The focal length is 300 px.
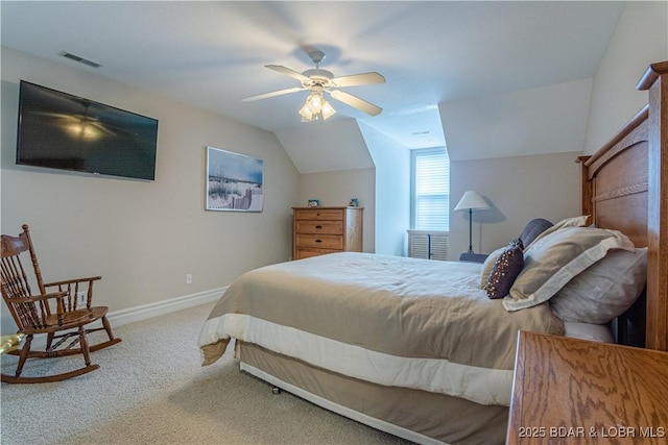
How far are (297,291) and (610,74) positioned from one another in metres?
2.77

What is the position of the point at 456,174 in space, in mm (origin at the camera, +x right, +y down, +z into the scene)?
(1669, -653, 4148)

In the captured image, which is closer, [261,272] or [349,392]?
[349,392]

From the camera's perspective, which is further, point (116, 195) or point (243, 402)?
point (116, 195)

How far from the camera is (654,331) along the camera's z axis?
0.83 meters

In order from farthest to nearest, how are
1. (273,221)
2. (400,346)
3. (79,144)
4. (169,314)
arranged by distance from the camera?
(273,221), (169,314), (79,144), (400,346)

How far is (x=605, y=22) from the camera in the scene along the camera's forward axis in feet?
6.53

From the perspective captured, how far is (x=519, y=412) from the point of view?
56 centimetres

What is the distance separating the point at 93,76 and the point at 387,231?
4.10 m

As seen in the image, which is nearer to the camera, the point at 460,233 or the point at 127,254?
the point at 127,254

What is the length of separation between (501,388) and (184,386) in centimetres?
182

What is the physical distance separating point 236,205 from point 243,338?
264cm

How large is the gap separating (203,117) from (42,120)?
159 centimetres

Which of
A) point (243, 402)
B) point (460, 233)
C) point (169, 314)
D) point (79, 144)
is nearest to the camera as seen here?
point (243, 402)

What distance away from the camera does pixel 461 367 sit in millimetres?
1258

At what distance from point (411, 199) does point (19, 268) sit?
204 inches

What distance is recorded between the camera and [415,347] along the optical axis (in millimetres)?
1345

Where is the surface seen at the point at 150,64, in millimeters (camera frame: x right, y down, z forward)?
(-1562, -1353, 2600)

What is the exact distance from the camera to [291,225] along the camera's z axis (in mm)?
5227

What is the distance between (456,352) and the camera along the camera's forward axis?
1273 millimetres

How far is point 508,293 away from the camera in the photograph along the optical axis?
4.41 feet

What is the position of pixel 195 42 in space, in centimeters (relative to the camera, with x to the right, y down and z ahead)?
(-101, -132, 224)

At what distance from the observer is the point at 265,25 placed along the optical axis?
6.70 ft
